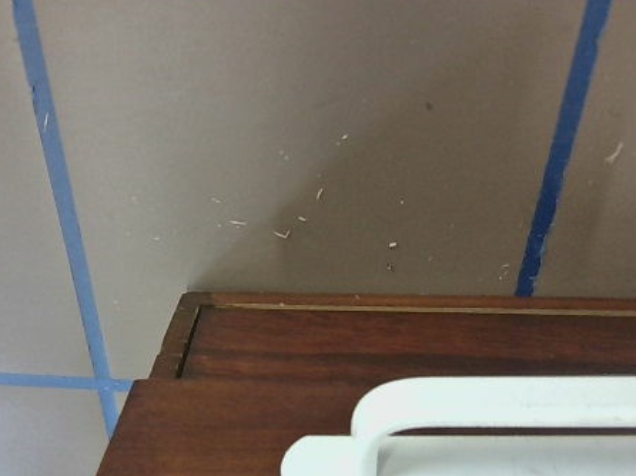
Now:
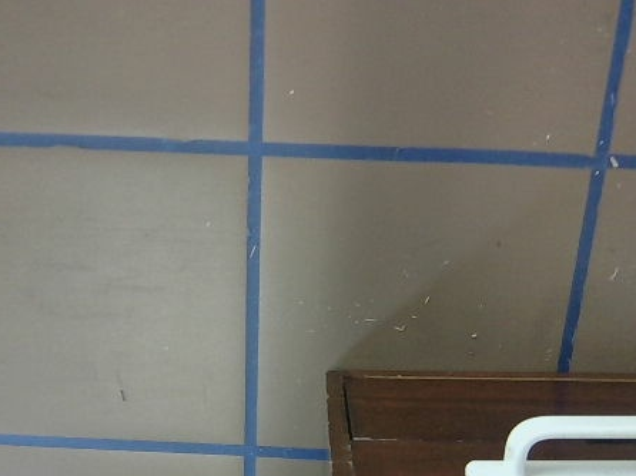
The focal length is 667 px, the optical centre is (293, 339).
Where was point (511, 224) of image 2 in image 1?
[449, 72]
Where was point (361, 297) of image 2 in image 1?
[220, 189]
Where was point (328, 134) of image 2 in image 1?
out of view
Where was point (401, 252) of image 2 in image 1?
[273, 121]
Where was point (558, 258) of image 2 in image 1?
[525, 128]
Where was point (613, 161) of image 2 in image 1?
out of view
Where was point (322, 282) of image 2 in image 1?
[160, 168]
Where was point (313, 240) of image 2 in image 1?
[133, 103]
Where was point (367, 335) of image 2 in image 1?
[236, 244]
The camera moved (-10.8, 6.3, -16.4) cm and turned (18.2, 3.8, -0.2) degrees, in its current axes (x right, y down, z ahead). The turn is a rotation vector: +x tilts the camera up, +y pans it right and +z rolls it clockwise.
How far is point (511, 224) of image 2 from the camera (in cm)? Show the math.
Match in image 1: (449, 72)
Lens distortion: small
Corrected for the turn = (449, 72) rotated by (-18.2, -3.8, 0.2) degrees = (394, 299)
Disparity in x = 394 - 511 = -117 px
Pixels from centre = 394 - 293 = 101 px
Depth = (focal length * move right - pixels from centre * move ahead) / disparity = (667 * (-10.8) - 101 * (-16.4)) / (-117) = (-7203.6 - (-1656.4)) / (-117) = -5547.2 / (-117) = 47.4 cm
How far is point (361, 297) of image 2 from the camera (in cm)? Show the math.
Match in image 1: (220, 189)
Lens distortion: small
Corrected for the turn = (220, 189) rotated by (-18.2, -3.8, 0.2) degrees = (177, 403)
Disparity in x = 177 - 361 = -184 px
Pixels from centre = 177 - 293 = -116 px
Depth = (focal length * move right - pixels from centre * move ahead) / disparity = (667 * (-10.8) - (-116) * (-16.4)) / (-184) = (-7203.6 - 1902.4) / (-184) = -9106 / (-184) = 49.5 cm
